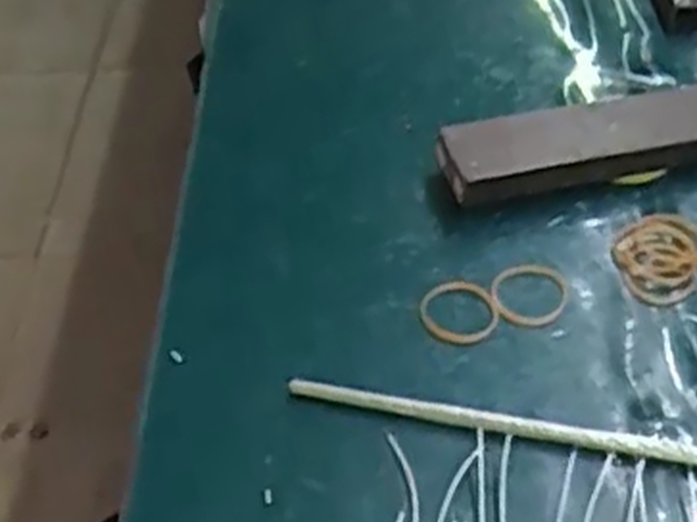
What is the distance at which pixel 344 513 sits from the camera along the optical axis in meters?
0.355

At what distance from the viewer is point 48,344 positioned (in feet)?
4.299

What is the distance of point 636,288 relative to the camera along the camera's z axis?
41.4 centimetres

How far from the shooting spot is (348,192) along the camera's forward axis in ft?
1.478

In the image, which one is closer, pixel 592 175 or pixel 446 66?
pixel 592 175

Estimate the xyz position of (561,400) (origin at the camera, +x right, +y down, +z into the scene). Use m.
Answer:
(0.076, 0.050, 0.381)

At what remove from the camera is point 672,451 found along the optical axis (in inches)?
14.13

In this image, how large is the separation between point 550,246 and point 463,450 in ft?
0.341

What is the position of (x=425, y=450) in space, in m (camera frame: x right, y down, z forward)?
(0.027, 0.065, 0.370)

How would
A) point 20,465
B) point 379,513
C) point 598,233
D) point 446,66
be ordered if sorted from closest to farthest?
point 379,513, point 598,233, point 446,66, point 20,465

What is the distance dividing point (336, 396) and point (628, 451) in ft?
0.335

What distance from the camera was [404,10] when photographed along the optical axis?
54.3 centimetres

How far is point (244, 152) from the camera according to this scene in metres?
0.482

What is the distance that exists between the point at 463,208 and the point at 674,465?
0.138 meters

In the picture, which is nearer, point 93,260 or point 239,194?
point 239,194

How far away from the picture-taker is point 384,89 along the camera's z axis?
1.667 ft

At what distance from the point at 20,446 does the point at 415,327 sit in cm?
97.9

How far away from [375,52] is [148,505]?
0.851ft

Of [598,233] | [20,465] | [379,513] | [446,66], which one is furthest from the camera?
[20,465]

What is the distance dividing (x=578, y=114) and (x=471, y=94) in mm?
73

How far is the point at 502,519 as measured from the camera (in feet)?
1.138

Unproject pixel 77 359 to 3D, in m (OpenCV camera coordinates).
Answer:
(-0.322, 0.118, 1.301)

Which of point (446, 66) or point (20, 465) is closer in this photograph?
point (446, 66)
